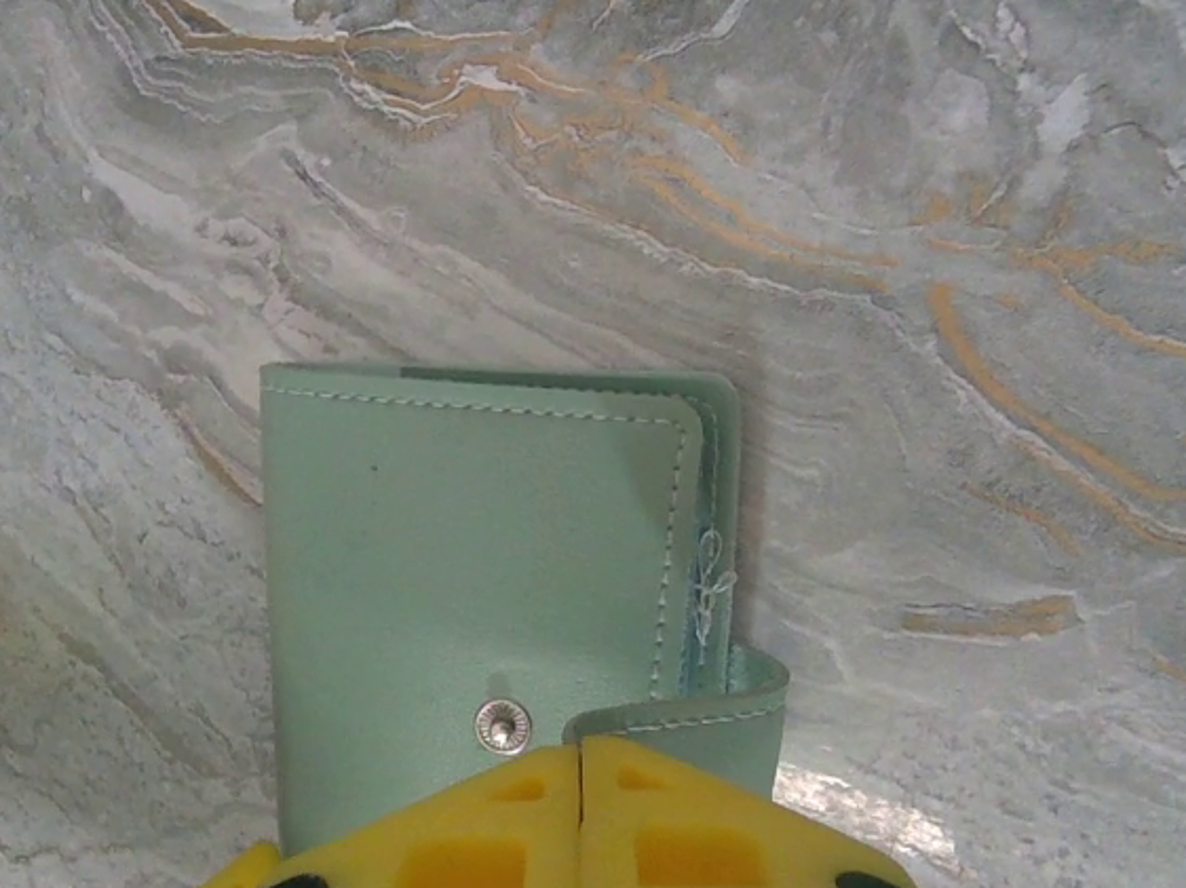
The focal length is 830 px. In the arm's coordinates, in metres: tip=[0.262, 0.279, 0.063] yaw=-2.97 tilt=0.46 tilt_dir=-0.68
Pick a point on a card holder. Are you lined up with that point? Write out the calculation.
Card holder: at (486, 578)
Where the gripper would land: (640, 692)
Offset right in the image ≈ -0.023 m
Offset up in the image ≈ 0.016 m
Image right, in the arm's axes = (cos(yaw), sin(yaw)) = (cos(-2.97), sin(-2.97)) = (-0.985, -0.171)
Image up, in the arm's axes = (-sin(yaw), cos(yaw)) = (0.171, -0.985)
Move = offset right × image right + offset up × image up = -0.023 × (-0.985, -0.171) + 0.016 × (0.171, -0.985) = (0.025, -0.012) m
Target = tip + move = (0.262, 0.279) + (0.025, -0.012) = (0.287, 0.267) m
Distance to move = √(0.025² + (-0.012)²) = 0.028 m
Lined up (within 0.02 m)? 0.028 ≥ 0.02, so no
